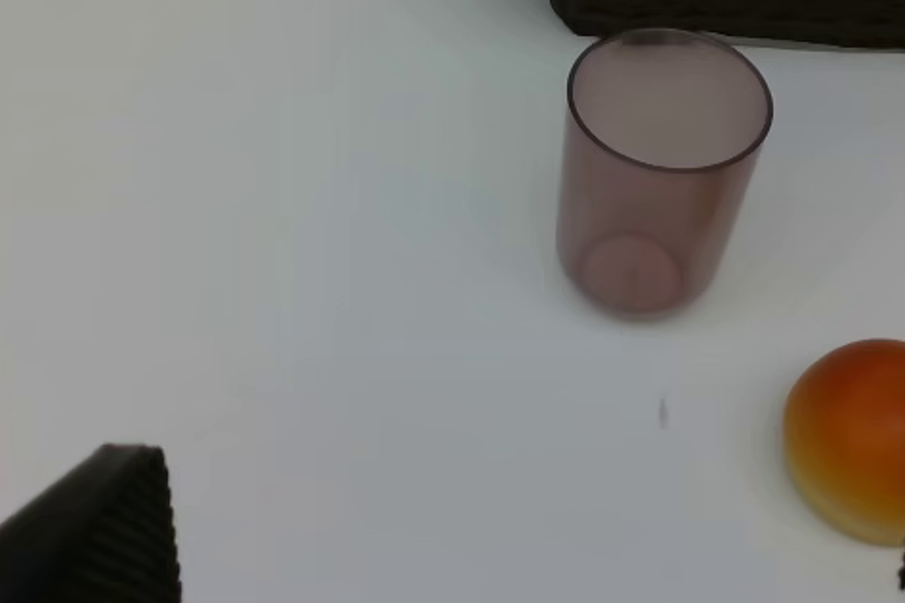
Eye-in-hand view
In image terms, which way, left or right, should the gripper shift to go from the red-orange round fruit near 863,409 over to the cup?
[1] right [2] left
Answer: [2] left
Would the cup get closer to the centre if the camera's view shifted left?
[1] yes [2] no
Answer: [2] no
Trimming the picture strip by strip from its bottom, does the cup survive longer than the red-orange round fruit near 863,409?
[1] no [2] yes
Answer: [2] yes
